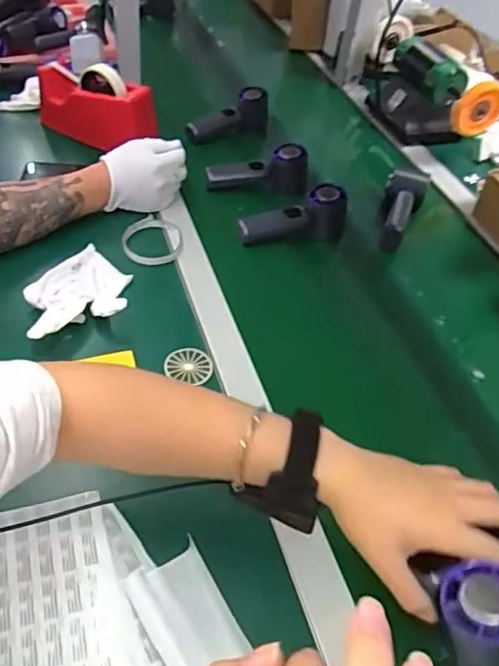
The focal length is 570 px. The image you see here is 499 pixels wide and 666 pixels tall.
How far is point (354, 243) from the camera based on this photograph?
0.88 m

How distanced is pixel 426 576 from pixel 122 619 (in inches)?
8.95

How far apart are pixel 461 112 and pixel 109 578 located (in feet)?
2.61

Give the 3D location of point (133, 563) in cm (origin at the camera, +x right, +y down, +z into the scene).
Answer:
(-9.7, 18.7, 46.9)

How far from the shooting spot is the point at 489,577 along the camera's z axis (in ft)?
1.28

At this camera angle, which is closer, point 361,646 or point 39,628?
point 361,646

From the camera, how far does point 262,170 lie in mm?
834

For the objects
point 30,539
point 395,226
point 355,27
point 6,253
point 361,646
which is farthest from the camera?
point 355,27

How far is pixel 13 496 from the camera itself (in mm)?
494

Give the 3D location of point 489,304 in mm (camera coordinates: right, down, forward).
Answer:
(309, -40, 783)

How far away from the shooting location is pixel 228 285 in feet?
3.06

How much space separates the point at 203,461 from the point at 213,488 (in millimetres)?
110

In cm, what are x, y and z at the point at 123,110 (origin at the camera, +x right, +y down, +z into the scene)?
(-19.0, -33.3, 82.7)

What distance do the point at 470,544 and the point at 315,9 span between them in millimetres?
1083

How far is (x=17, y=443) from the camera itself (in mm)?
341

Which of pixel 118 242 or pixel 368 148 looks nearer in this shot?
pixel 118 242

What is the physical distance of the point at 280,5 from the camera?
1286 millimetres

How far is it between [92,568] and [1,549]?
0.08 meters

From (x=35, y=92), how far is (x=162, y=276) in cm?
48.0

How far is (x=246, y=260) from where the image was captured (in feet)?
2.96

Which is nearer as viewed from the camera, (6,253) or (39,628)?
(39,628)

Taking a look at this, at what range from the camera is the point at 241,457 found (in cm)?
40.9

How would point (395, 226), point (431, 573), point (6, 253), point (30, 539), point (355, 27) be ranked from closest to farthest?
point (431, 573), point (30, 539), point (6, 253), point (395, 226), point (355, 27)
